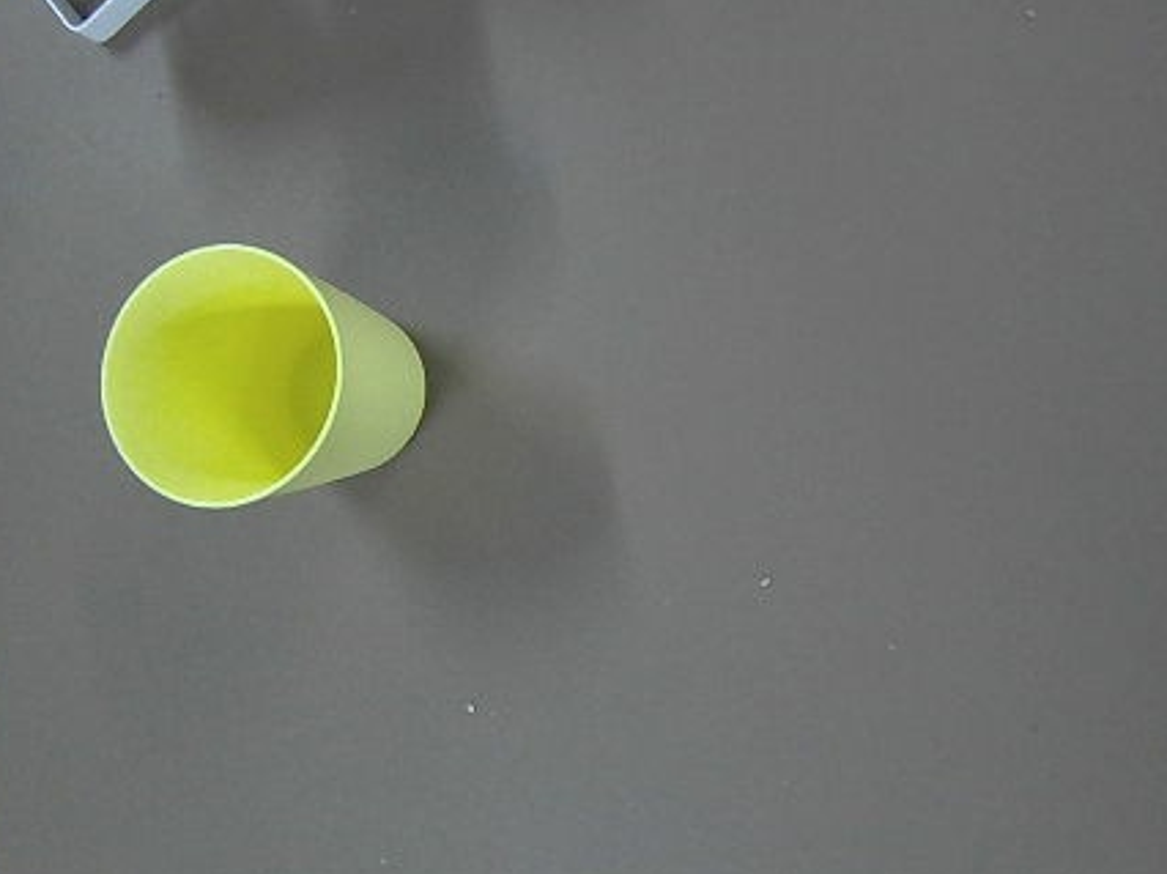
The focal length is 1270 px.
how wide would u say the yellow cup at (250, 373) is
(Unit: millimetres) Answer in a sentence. A grasp on the yellow cup at (250, 373) requires a jaw opening of about 94 millimetres.
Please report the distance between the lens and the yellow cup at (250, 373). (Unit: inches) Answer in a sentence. Measured from the camera, the yellow cup at (250, 373) is 16.7 inches away.
